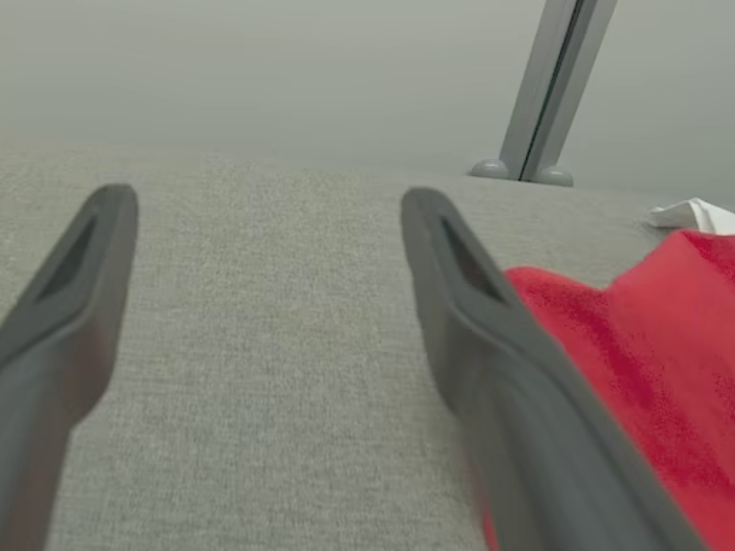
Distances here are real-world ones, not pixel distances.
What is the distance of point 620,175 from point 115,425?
2.244ft

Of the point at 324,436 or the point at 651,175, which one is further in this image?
the point at 651,175

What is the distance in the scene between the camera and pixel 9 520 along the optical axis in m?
0.06

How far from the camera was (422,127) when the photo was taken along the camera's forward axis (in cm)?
73.8

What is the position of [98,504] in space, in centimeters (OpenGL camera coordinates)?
(-8.0, -6.8, -21.2)

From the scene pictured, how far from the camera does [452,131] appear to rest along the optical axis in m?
0.74

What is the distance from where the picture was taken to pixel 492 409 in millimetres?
79

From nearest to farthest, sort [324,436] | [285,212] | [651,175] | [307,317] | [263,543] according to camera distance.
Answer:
[263,543] < [324,436] < [307,317] < [285,212] < [651,175]

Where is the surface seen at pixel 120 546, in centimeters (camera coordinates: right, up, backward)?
(-7.0, -7.7, -20.4)

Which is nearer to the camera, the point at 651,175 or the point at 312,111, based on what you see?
the point at 312,111

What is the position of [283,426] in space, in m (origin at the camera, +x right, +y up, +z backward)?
(-0.029, -0.051, -0.247)

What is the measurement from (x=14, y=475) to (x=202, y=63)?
2.196 feet

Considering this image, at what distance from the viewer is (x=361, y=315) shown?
11.87 inches

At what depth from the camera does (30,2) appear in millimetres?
627

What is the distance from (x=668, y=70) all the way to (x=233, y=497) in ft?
2.19

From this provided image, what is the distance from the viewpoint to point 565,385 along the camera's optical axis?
0.08 meters

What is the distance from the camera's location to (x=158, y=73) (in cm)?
68.0

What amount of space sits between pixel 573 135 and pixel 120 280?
73.4 cm

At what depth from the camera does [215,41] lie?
2.184 feet

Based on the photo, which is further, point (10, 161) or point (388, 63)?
point (388, 63)

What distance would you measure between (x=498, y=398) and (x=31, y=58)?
0.72 m

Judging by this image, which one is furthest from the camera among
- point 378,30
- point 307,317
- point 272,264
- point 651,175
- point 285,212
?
point 651,175

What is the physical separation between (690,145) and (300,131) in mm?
419
